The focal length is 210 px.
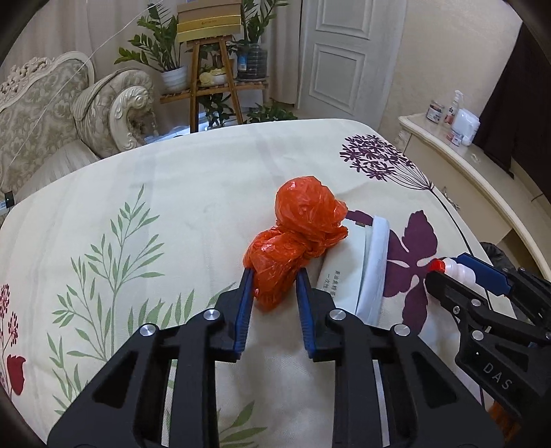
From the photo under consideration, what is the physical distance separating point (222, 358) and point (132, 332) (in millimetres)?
88

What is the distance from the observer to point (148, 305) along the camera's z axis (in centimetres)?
11.7

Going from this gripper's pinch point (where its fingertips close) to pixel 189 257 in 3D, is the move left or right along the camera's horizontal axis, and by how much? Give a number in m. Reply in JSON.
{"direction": "left", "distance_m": 0.062}

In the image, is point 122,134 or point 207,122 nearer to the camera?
point 122,134

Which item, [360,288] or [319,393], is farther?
[360,288]

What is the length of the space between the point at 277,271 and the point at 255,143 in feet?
0.59

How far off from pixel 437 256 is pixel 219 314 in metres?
0.18

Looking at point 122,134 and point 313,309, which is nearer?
point 313,309

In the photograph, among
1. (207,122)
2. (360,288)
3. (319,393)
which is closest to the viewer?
(319,393)

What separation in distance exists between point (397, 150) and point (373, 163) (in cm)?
7.2

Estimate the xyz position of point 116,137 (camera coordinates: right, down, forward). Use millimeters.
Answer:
(-625, -333, 610)

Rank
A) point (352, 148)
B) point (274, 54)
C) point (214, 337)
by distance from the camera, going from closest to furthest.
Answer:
point (214, 337), point (352, 148), point (274, 54)

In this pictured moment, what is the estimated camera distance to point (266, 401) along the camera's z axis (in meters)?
0.09

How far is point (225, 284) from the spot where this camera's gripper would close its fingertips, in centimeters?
3.3

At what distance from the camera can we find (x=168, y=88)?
0.82 meters

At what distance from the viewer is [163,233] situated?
155 mm

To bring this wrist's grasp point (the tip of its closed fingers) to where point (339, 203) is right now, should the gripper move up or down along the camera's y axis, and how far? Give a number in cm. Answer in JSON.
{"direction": "up", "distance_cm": 4.6}

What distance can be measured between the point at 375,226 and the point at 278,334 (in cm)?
10.5

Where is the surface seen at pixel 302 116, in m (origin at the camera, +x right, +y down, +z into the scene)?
(0.241, -0.972, 1.767)

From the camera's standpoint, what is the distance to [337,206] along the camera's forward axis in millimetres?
123

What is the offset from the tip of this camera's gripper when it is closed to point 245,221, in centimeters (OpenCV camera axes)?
(-2.4, -3.6, 3.5)

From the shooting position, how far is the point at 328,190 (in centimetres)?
12.4

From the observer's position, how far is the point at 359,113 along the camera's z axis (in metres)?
1.37

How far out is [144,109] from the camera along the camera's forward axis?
675 millimetres

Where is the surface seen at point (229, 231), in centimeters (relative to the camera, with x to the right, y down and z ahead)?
(-3.5, 0.7, 15.9)

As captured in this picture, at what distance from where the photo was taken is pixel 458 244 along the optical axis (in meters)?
0.15

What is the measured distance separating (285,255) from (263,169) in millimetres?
121
